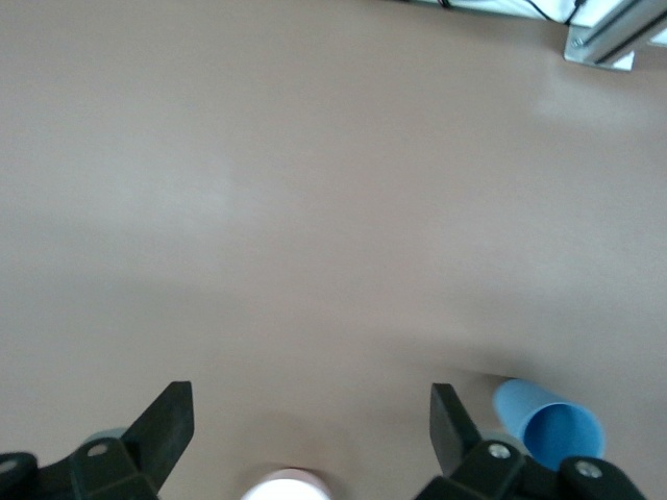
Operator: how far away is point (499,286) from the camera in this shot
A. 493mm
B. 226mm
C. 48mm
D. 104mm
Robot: A.
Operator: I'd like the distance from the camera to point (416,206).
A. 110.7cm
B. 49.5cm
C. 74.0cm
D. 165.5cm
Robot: B.
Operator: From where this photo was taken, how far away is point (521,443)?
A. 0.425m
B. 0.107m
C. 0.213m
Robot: A.
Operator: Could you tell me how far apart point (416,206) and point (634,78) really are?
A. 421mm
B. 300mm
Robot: B.
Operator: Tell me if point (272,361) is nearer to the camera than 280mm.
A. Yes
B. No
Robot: B.
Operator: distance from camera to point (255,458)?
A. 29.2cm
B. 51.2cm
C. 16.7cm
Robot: B.
